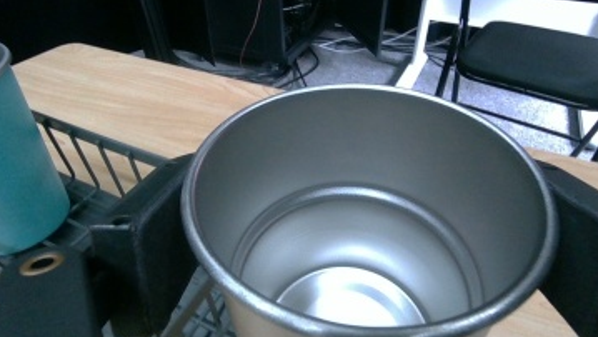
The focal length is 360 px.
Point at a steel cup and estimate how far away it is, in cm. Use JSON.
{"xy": [372, 232], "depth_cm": 13.0}
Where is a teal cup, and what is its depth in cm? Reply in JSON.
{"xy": [2, 164], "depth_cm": 19.4}
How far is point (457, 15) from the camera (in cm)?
157.0
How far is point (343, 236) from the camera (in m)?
0.132
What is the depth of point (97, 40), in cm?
143.0
